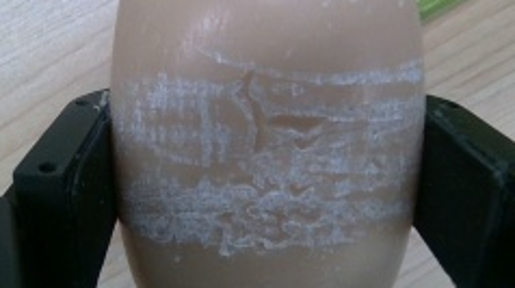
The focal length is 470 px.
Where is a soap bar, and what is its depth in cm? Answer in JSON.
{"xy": [267, 92], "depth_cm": 6.3}
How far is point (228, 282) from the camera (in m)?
0.071
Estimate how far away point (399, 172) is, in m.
0.073
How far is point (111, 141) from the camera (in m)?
0.077
